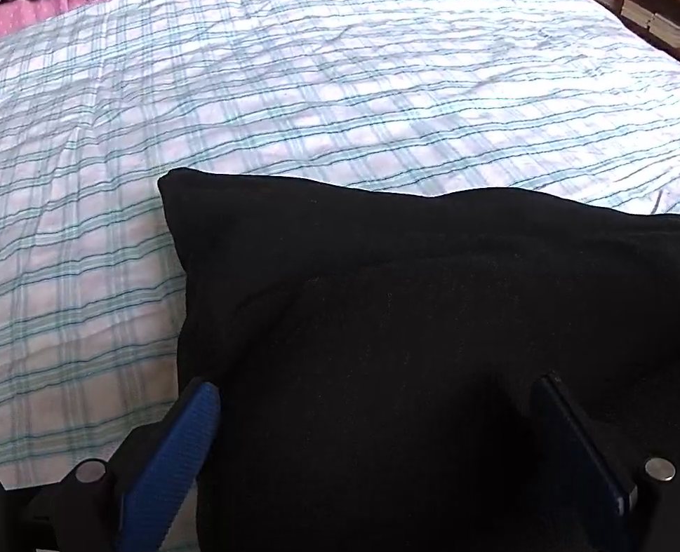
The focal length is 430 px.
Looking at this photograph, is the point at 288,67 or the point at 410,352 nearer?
the point at 410,352

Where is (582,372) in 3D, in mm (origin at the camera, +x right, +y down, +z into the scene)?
(76, 31, 119)

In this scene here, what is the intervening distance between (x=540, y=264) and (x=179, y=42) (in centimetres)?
45.7

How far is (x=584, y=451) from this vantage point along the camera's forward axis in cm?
7.2

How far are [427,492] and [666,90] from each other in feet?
1.915

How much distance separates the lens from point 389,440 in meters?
0.106

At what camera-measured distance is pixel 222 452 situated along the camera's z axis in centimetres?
10.6

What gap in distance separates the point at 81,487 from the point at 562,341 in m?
0.135

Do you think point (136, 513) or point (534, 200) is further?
point (534, 200)

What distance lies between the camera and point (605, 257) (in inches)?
5.53

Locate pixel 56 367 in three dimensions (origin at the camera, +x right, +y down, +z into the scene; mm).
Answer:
(-145, 47, 182)

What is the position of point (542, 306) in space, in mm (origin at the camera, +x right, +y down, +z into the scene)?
(65, 10, 129)

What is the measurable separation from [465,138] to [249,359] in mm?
256

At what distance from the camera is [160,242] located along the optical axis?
235 millimetres

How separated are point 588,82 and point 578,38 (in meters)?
0.160

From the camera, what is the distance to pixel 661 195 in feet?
0.914

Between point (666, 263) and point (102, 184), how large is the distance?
32.8cm

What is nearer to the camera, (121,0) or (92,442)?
(92,442)

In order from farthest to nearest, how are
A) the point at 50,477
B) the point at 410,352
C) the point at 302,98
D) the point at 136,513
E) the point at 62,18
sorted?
the point at 62,18, the point at 302,98, the point at 50,477, the point at 410,352, the point at 136,513

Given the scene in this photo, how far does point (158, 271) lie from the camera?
22.3 cm

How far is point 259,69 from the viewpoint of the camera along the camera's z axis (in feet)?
1.219

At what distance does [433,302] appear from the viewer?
128 millimetres

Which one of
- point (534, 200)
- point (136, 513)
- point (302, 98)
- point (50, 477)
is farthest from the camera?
point (302, 98)
